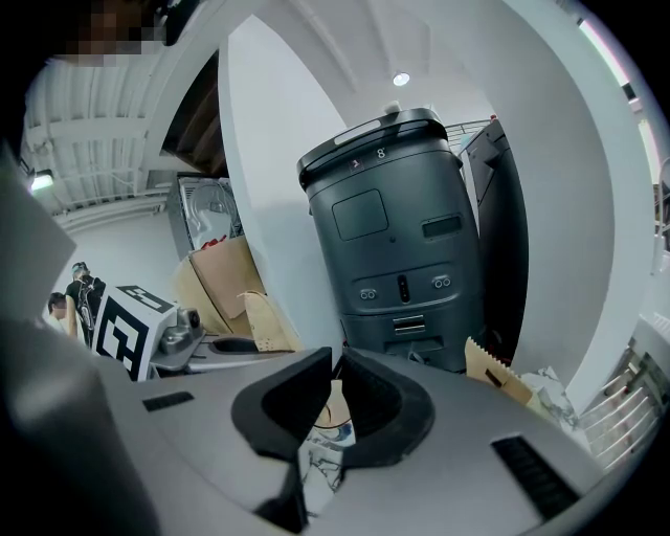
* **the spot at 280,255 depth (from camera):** 58.5 cm
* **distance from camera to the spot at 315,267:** 75.9 cm
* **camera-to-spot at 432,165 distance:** 35.0 cm
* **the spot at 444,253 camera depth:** 39.5 cm
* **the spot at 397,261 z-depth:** 44.5 cm
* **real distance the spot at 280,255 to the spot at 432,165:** 58.5 cm
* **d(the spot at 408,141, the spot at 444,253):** 33.1 cm
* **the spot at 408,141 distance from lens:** 34.7 cm
